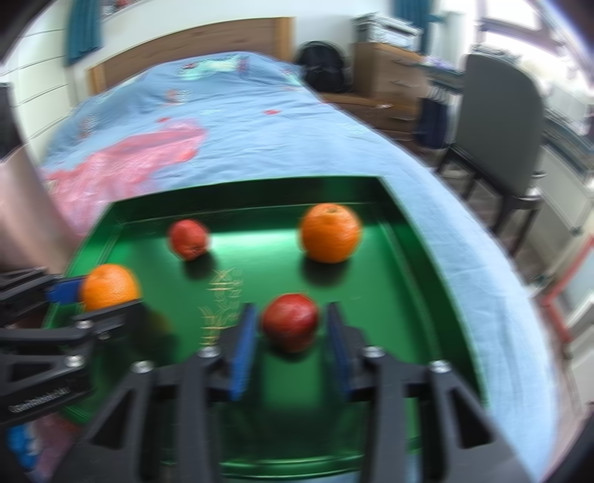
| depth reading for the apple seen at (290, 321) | 11 centimetres |
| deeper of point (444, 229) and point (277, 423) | point (444, 229) |
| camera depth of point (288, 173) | 27 centimetres |
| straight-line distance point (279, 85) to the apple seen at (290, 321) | 117 centimetres |
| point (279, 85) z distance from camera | 92 centimetres |
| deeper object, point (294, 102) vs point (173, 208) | point (294, 102) |
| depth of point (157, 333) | 13 centimetres |
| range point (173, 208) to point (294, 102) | 61 centimetres |
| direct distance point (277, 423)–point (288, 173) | 25 centimetres |
